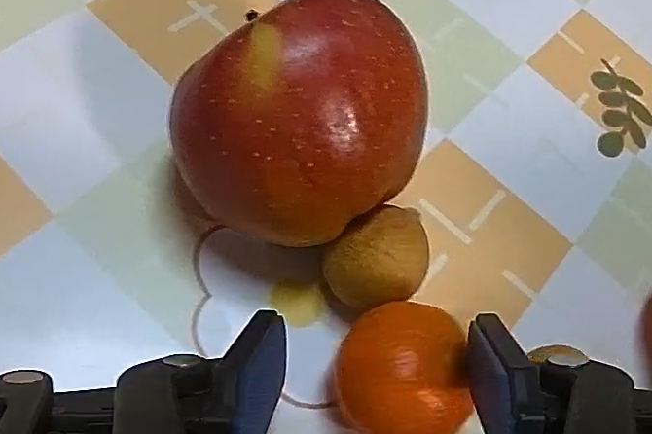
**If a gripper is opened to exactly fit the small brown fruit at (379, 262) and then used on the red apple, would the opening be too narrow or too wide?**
too narrow

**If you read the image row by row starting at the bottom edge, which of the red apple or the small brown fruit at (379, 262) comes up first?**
the small brown fruit

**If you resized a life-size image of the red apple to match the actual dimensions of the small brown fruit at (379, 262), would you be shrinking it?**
yes

